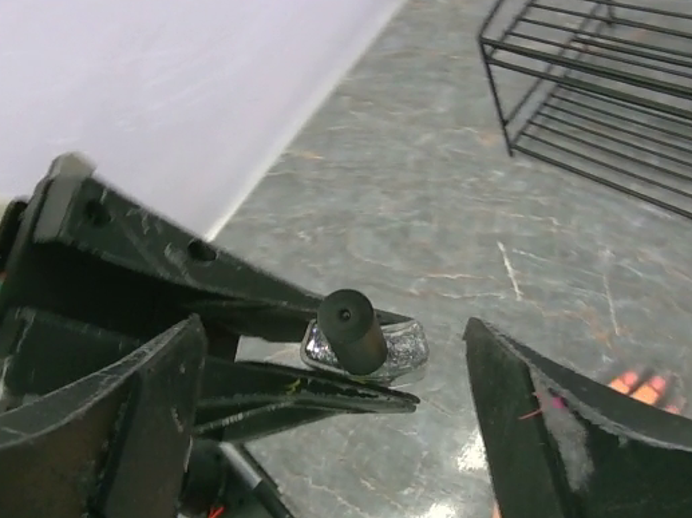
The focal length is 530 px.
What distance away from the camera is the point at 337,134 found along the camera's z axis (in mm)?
713

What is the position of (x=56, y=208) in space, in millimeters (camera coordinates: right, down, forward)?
(-79, -14, 142)

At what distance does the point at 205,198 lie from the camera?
0.779 meters

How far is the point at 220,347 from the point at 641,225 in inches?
17.18

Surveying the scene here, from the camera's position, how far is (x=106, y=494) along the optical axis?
0.282 ft

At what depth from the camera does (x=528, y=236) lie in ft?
1.735

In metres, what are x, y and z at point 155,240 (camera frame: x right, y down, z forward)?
(-0.057, -0.006, 0.156)

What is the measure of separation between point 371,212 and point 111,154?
334 millimetres

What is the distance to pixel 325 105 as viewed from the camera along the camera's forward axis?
2.466 ft

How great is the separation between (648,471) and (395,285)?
0.509 m

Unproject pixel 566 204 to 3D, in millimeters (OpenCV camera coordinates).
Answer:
(222, -55, 526)

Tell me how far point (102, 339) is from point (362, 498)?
0.405 meters

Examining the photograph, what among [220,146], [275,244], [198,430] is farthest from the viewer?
[220,146]

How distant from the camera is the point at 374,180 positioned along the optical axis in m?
0.650

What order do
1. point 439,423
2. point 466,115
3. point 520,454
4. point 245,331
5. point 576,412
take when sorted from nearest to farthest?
point 576,412, point 520,454, point 245,331, point 439,423, point 466,115

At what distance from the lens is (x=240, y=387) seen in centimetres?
15.7

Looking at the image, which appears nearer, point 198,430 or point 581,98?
point 198,430

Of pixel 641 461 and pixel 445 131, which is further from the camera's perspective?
pixel 445 131

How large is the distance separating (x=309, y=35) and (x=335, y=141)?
0.624ft

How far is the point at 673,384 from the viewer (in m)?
0.418

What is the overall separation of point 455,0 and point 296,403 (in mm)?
714

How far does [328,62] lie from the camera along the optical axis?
0.820m

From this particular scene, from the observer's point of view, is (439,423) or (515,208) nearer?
(439,423)
